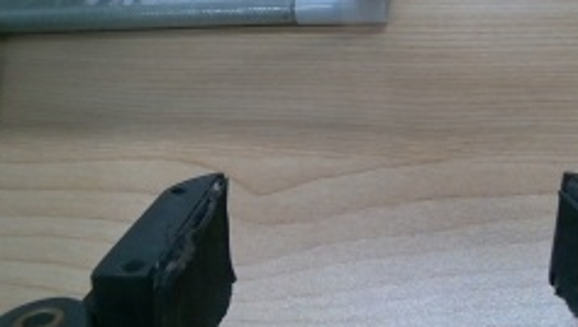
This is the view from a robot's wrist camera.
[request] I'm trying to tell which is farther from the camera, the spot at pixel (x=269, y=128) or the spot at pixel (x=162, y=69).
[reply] The spot at pixel (x=162, y=69).
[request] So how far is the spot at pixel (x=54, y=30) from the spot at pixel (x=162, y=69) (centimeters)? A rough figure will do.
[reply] 6 centimeters.
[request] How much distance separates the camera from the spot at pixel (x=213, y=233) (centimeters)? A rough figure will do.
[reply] 9 centimeters.
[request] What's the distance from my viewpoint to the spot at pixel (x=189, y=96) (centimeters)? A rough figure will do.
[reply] 21 centimeters.
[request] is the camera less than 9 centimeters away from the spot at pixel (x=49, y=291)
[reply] No.
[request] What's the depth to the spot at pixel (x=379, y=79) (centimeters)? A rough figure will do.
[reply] 19 centimeters.
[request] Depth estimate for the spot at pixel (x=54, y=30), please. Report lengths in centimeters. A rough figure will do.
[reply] 25 centimeters.
